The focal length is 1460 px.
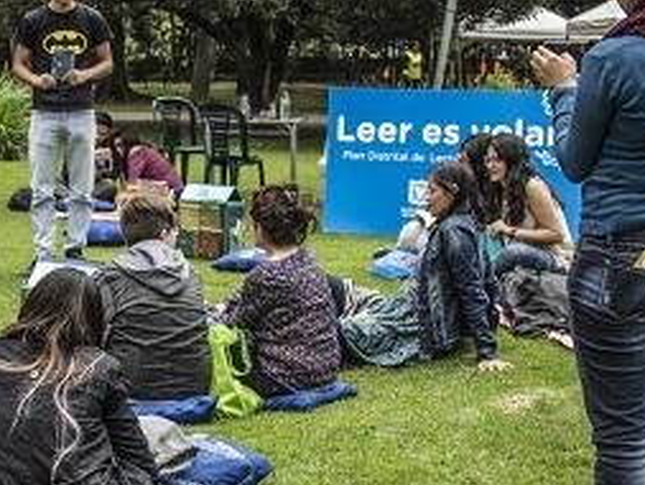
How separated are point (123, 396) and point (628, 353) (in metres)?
1.43

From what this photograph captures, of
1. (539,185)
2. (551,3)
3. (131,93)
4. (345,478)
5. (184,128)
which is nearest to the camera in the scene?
(345,478)

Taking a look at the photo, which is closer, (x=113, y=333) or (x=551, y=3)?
(x=113, y=333)

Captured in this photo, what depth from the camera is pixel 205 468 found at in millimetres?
4938

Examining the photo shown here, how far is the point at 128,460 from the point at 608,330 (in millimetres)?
1439

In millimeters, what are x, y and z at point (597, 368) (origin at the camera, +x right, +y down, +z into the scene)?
(712, 329, 3870)

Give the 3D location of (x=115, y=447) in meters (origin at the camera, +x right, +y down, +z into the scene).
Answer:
(-0.61, 0.60, 4.25)

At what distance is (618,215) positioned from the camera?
378cm

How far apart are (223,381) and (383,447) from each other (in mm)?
850

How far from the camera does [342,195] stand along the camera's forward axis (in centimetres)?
1164

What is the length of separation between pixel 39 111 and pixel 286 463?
13.7 ft

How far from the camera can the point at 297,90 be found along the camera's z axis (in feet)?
114

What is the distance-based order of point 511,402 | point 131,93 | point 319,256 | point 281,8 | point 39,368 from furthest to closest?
1. point 131,93
2. point 281,8
3. point 319,256
4. point 511,402
5. point 39,368

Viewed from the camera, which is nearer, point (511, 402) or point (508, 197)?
point (511, 402)

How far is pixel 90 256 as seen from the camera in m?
10.2

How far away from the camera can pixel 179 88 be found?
3738 centimetres

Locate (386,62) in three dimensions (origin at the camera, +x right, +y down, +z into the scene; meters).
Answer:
(1.35, -3.86, 31.69)

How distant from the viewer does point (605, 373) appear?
12.7 ft

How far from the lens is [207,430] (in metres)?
6.04

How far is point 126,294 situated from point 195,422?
0.62 m

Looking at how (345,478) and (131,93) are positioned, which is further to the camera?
(131,93)

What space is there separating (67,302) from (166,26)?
33394 millimetres

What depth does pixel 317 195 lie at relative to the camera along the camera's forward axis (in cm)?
1410
